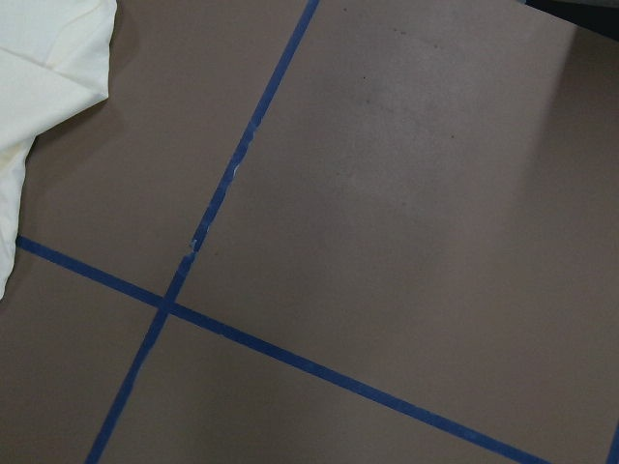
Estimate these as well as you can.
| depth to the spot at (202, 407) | 37 centimeters |
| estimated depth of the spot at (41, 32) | 42 centimeters |
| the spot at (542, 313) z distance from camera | 39 centimeters |
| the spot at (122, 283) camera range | 39 centimeters |
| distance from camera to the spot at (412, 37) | 43 centimeters |
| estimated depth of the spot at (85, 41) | 42 centimeters |
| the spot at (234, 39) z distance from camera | 43 centimeters |
